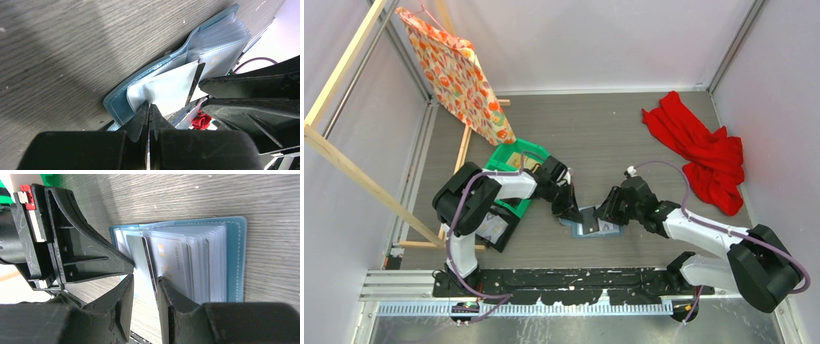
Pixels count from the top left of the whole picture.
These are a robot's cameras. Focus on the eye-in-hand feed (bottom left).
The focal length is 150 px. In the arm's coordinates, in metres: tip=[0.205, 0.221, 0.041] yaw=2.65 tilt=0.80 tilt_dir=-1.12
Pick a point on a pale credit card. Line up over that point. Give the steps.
Pale credit card: at (138, 255)
Spot straight below the gripper: (151, 275)
Gap right in the image ≈ -0.023 m
Gap up in the image ≈ 0.014 m
Image right, in the arm's axes = (cos(yaw), sin(yaw)) = (cos(2.65), sin(2.65)) = (-0.882, 0.472)
Image up, in the arm's axes = (-sin(yaw), cos(yaw)) = (-0.472, -0.882)
Move = gap right × image right + gap up × image up = -0.023 × (-0.882, 0.472) + 0.014 × (-0.472, -0.882) = (0.014, -0.023) m
Goal = tip + move = (0.205, 0.221) + (0.014, -0.023) = (0.219, 0.198) m
Distance to move = √(0.014² + (-0.023)²) = 0.027 m
Already lined up (within 0.02 m)? 0.027 ≥ 0.02, so no
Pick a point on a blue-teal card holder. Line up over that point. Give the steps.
Blue-teal card holder: at (233, 255)
Spot straight below the gripper: (151, 275)
Gap right in the image ≈ 0.066 m
Gap up in the image ≈ 0.034 m
Image right, in the arm's axes = (cos(yaw), sin(yaw)) = (cos(2.65), sin(2.65)) = (-0.882, 0.472)
Image up, in the arm's axes = (-sin(yaw), cos(yaw)) = (-0.472, -0.882)
Move = gap right × image right + gap up × image up = 0.066 × (-0.882, 0.472) + 0.034 × (-0.472, -0.882) = (-0.074, 0.001) m
Goal = tip + move = (0.205, 0.221) + (-0.074, 0.001) = (0.131, 0.222) m
Distance to move = √((-0.074)² + 0.001²) = 0.074 m
Already lined up (within 0.02 m)? 0.074 ≥ 0.02, so no
